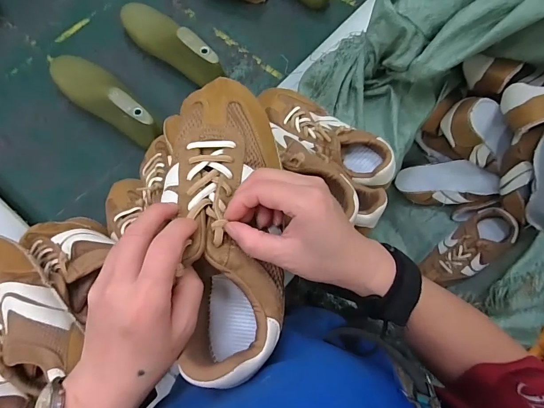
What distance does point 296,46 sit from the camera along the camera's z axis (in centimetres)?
74.6

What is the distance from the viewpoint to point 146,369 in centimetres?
22.7

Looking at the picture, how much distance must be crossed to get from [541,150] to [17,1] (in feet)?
3.531

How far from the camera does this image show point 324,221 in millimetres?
241

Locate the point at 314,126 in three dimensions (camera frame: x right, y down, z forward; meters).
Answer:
(0.068, -0.124, 0.566)

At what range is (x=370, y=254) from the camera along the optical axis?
0.883 ft

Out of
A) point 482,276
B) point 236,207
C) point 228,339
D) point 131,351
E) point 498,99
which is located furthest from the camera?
point 482,276

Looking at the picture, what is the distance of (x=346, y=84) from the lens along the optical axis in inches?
24.08

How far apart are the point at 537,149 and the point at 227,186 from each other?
61.7 centimetres

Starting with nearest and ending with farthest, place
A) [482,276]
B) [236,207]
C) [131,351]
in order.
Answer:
[131,351] → [236,207] → [482,276]

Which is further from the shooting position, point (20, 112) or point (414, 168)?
point (414, 168)

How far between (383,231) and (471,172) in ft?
0.744

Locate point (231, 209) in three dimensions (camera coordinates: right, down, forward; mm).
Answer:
(-30, 4, 261)

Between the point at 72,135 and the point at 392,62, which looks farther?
the point at 72,135

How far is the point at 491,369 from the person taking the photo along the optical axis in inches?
11.10

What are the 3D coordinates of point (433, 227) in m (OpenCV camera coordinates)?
(0.405, 0.058, 0.889)

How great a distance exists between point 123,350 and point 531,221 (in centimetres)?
83.1

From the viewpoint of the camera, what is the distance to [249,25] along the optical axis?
76.8 cm

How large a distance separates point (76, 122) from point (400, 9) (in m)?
0.587

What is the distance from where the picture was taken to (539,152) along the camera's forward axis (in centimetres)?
62.2

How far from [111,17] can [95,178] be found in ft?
1.247

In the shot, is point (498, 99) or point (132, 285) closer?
point (132, 285)

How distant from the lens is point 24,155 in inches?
25.02
